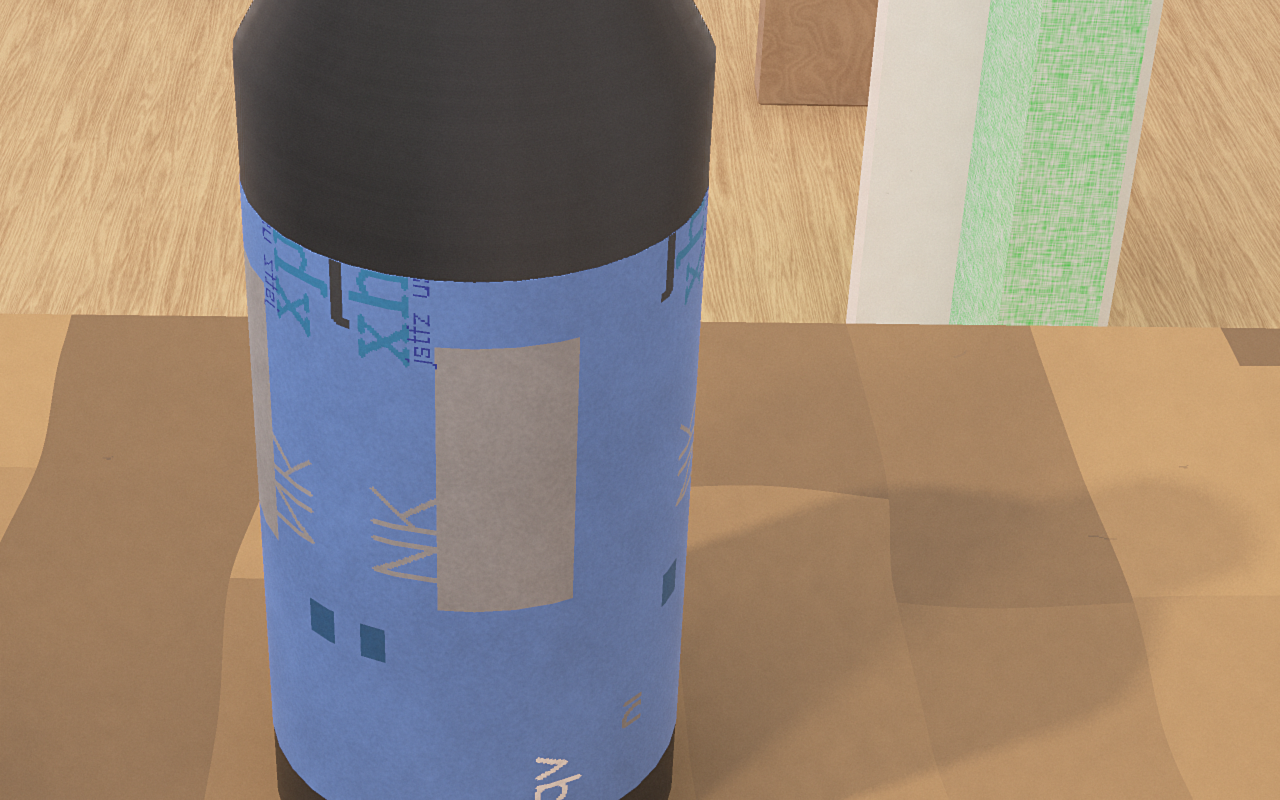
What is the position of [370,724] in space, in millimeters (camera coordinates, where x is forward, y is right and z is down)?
(358, -42, 50)

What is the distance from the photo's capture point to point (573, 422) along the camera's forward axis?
329 millimetres

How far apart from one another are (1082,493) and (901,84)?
1.330m

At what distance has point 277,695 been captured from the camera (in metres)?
0.378

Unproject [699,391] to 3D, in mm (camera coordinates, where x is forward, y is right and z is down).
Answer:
(509, 13, -2)

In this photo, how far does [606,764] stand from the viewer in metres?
0.370

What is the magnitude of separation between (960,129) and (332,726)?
58.83 inches

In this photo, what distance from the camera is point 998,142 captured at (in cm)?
171.3

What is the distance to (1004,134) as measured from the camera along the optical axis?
66.62 inches

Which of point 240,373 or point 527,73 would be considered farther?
point 240,373

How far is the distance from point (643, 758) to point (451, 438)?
0.260 ft

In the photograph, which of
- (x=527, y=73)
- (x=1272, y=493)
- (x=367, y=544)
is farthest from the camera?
(x=1272, y=493)

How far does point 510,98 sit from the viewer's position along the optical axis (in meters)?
0.302

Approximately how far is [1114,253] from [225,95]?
3.606 ft

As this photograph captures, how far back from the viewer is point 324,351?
1.066 ft

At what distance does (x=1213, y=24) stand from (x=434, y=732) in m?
2.618

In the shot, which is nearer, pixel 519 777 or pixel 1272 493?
pixel 519 777

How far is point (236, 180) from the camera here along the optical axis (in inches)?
93.74

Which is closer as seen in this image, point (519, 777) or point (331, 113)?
point (331, 113)

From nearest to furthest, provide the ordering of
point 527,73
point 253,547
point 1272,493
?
point 527,73 → point 253,547 → point 1272,493

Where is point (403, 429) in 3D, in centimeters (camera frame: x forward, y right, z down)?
(32.6, -3.3, 0.4)

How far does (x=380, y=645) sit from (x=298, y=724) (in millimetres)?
32

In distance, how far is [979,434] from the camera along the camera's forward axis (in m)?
0.499
